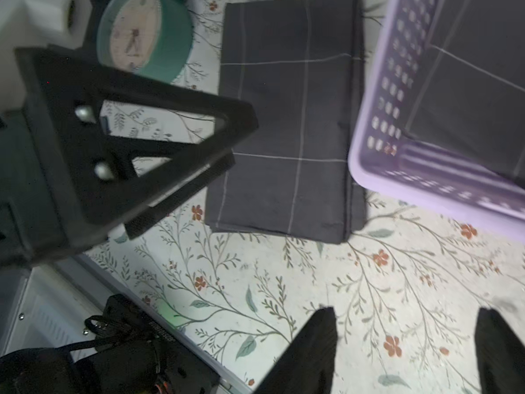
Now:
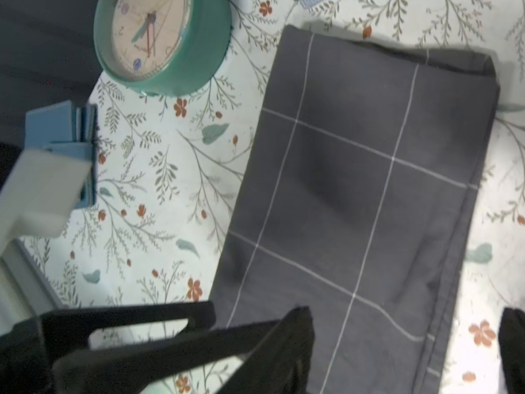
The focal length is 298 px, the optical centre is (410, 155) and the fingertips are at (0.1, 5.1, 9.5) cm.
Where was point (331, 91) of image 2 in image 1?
[261, 35]
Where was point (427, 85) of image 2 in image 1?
[316, 6]
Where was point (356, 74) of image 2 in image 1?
[275, 20]
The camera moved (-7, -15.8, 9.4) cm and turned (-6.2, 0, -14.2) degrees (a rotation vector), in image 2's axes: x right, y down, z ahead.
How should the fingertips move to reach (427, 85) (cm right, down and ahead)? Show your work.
Match in image 1: (316, 6)
Lens distortion: small, but non-square pixels can throw off triangulation
Depth by eye ≈ 22.0 cm
Right of the camera ≈ 1.3 cm
Down from the camera ≈ -4.8 cm
From the fingertips = (right, down, depth) - fingertips = (1.3, -4.8, 22.0) - (0.1, 5.1, 9.5) = (1.2, -9.9, 12.5) cm
Between the fingers? no
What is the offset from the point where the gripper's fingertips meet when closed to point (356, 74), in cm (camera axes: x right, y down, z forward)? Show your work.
Match in image 1: (275, 20)
Lens distortion: small, but non-square pixels can throw off triangulation
Depth by eye ≈ 23.6 cm
Right of the camera ≈ -4.3 cm
Down from the camera ≈ -6.0 cm
From the fingertips = (right, down, depth) - fingertips = (-4.3, -6.0, 23.6) - (0.1, 5.1, 9.5) = (-4.4, -11.1, 14.1) cm
Between the fingers? no
